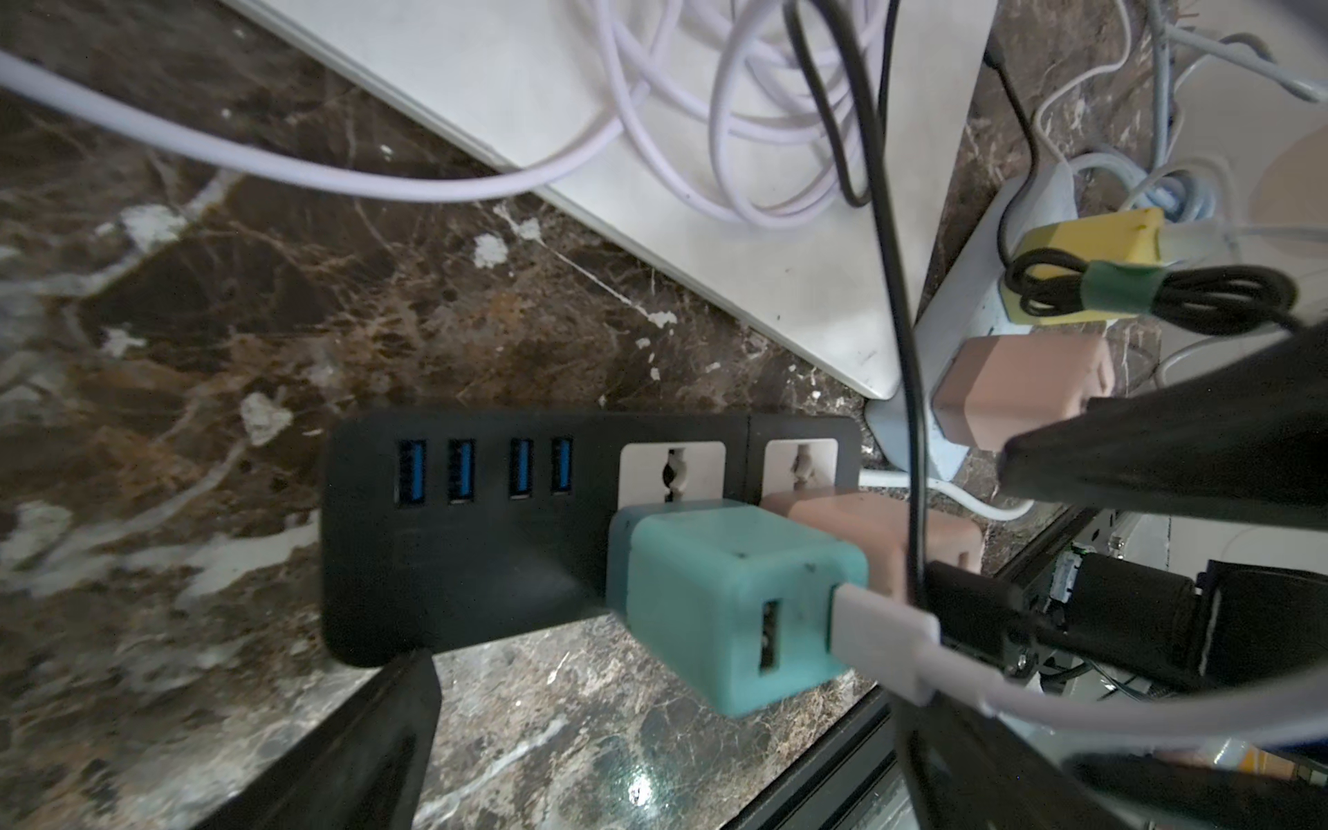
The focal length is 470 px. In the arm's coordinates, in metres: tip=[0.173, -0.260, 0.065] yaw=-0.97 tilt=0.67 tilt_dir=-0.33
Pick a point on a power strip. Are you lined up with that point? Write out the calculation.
Power strip: pixel (472, 505)
Spot straight below the gripper: (658, 678)
Gap right in the image ≈ -0.030 m
Gap up in the image ≈ 0.033 m
Image right, in the arm's axes = (cos(yaw), sin(yaw)) = (cos(-0.97), sin(-0.97)) = (0.565, -0.825)
Image up, in the arm's axes = (-sin(yaw), cos(yaw)) = (0.825, 0.565)
Move = gap right · image right + gap up · image up = -0.030 · (0.565, -0.825) + 0.033 · (0.825, 0.565) = (0.010, 0.043) m
Target = tip + move = (0.173, -0.260) + (0.010, 0.043) = (0.183, -0.217) m
Distance to move = √(0.010² + 0.043²) = 0.044 m
Lined up (within 0.02 m)? 0.044 ≥ 0.02, so no
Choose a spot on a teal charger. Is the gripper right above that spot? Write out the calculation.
Teal charger: pixel (726, 577)
Spot straight below the gripper: (658, 678)
Gap right in the image ≈ 0.006 m
Gap up in the image ≈ 0.024 m
Image right, in the arm's axes = (cos(yaw), sin(yaw)) = (cos(-0.97), sin(-0.97)) = (0.565, -0.825)
Image up, in the arm's axes = (-sin(yaw), cos(yaw)) = (0.825, 0.565)
Move = gap right · image right + gap up · image up = 0.006 · (0.565, -0.825) + 0.024 · (0.825, 0.565) = (0.023, 0.009) m
Target = tip + move = (0.173, -0.260) + (0.023, 0.009) = (0.196, -0.251) m
Distance to move = √(0.023² + 0.009²) = 0.025 m
Lined up (within 0.02 m)? 0.025 ≥ 0.02, so no
